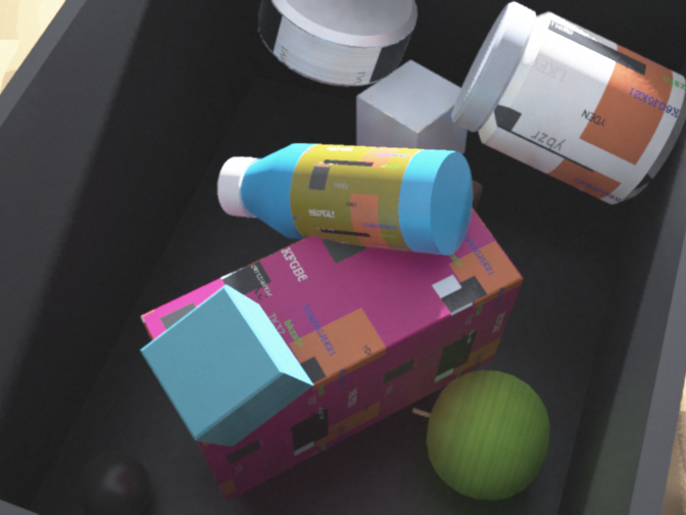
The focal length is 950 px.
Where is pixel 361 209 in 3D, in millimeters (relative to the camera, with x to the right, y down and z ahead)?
(8, -21, 425)

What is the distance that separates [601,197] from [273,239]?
22.6 centimetres

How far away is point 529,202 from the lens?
640mm

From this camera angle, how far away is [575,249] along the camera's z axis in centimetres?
62.1

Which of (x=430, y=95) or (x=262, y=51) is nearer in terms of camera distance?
(x=430, y=95)

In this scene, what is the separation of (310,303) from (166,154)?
196 mm

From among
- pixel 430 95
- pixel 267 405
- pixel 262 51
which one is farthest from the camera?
pixel 262 51

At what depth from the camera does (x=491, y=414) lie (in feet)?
1.603

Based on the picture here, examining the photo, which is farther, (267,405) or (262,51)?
(262,51)

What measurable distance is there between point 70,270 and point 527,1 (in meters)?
0.304

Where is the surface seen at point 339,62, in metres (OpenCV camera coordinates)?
(-0.002, -0.103, 0.503)

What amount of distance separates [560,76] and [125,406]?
0.313 metres

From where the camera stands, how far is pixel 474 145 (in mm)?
667

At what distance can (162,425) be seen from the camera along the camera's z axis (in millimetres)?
561

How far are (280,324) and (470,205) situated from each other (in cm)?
10.4

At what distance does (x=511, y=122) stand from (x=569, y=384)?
0.185 m

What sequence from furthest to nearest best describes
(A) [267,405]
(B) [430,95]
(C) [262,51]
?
(C) [262,51] > (B) [430,95] > (A) [267,405]

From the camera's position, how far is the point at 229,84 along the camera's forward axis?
655 millimetres

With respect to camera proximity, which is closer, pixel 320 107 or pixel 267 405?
pixel 267 405

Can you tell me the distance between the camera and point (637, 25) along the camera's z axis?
55.0 centimetres

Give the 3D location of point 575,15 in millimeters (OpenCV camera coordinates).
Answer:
(135, -140, 559)

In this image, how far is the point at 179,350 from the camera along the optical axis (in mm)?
374

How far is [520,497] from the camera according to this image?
0.536 m
